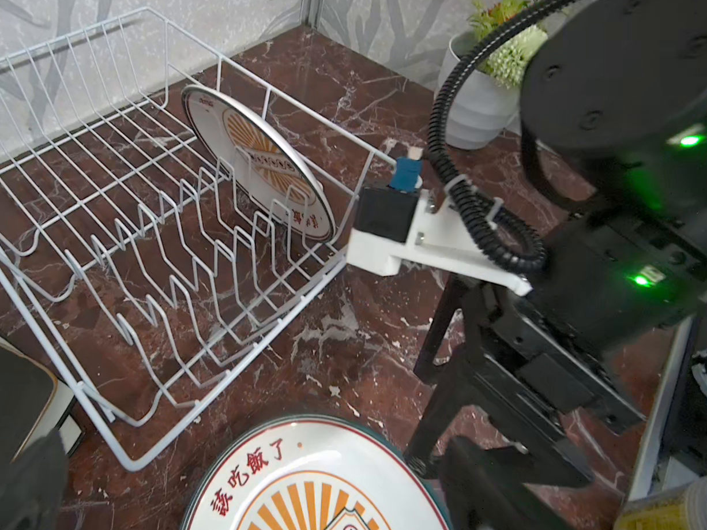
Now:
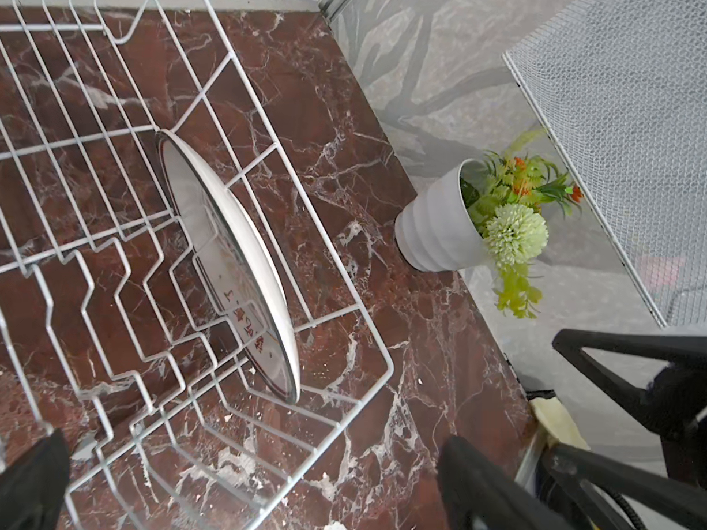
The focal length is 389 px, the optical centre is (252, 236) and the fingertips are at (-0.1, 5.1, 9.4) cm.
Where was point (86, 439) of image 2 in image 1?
[215, 328]
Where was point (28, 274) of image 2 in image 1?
[147, 235]
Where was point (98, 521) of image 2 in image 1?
[239, 375]
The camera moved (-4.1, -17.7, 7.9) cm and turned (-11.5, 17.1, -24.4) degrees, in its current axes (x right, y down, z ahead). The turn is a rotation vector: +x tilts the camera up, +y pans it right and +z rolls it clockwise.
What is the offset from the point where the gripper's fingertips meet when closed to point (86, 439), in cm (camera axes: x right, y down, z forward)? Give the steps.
In image 1: (215, 328)
Lens distortion: small
Without the rotation = (215, 328) rotated by (11.5, -17.1, 24.4) degrees = (75, 204)
Disparity in y = 204 - 439 = -235 px
Pixels from centre = 204 - 236 = -32 px
Depth = (focal length * move down - pixels from centre * move ahead) / disparity = (389 * (-17.7) - (-32) * 7.9) / (-235) = (-6885.3 - (-252.8)) / (-235) = -6632.5 / (-235) = 28.2 cm
Right of the camera ≈ -12.1 cm
Down from the camera ≈ 13.8 cm
Offset = (right, down, depth) - fingertips = (-12.1, 13.8, 28.2) - (-0.1, 5.1, 9.4) = (-12.0, 8.7, 18.8) cm
Would the fingertips close on that exact spot? no
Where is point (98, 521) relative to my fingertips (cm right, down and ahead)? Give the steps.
In image 1: (239, 375)
Lens distortion: small
Without the rotation = (239, 375) rotated by (11.5, -17.1, 24.4) degrees = (82, 258)
Disparity in y = 258 - 521 = -263 px
Pixels from centre = 258 - 236 = 22 px
Depth = (focal length * move down - pixels from centre * move ahead) / disparity = (389 * (-17.7) - 22 * 7.9) / (-263) = (-6885.3 - 173.8) / (-263) = -7059.1 / (-263) = 26.8 cm
Right of the camera ≈ -10.6 cm
Down from the camera ≈ 18.3 cm
Offset = (right, down, depth) - fingertips = (-10.6, 18.3, 26.8) - (-0.1, 5.1, 9.4) = (-10.5, 13.2, 17.4) cm
Would the fingertips close on that exact spot? no
